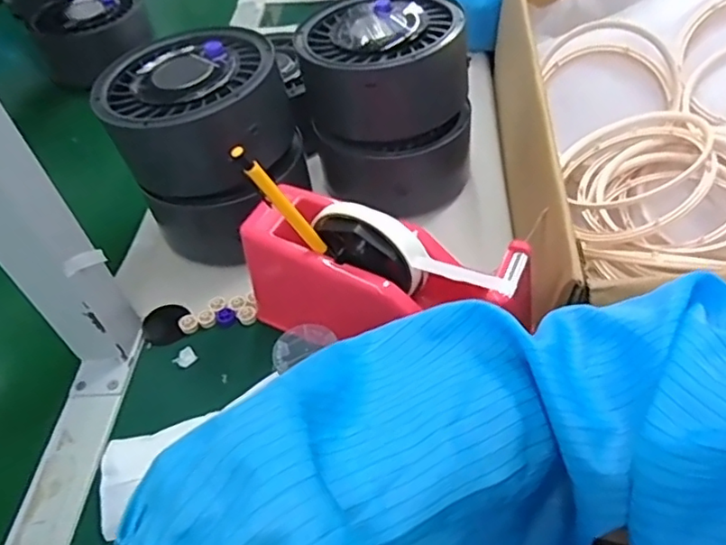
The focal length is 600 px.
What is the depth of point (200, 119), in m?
0.443
